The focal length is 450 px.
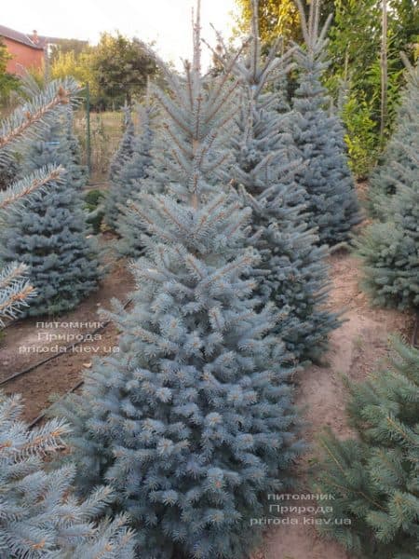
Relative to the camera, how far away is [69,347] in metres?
5.89

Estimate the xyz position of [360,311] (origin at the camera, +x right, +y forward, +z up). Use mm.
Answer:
(2146, 6395, -456)

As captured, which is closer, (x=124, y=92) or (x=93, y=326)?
(x=93, y=326)

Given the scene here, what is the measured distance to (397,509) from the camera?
87.8 inches

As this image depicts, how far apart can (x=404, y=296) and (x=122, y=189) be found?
247 inches

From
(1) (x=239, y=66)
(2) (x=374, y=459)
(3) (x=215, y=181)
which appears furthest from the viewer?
(1) (x=239, y=66)

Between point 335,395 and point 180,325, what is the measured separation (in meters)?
2.59

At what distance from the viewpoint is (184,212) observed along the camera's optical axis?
294 cm

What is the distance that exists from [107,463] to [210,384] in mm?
891

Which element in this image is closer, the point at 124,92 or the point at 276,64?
the point at 276,64

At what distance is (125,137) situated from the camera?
442 inches

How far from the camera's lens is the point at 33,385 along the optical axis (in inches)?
200

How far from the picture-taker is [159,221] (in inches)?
121

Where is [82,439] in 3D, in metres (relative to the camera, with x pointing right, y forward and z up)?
(-0.81, 2.86, -1.01)

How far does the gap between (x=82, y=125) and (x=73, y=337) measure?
11634 mm

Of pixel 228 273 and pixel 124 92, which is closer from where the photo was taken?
pixel 228 273

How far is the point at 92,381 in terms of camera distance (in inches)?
118

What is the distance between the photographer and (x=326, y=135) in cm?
794

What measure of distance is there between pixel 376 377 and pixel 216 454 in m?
1.20

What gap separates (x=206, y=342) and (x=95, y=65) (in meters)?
23.0

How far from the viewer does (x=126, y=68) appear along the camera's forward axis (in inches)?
866

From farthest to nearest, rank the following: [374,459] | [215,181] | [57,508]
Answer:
[215,181] > [374,459] > [57,508]

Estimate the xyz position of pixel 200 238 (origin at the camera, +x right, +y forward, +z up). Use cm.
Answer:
(-6, 297, 27)
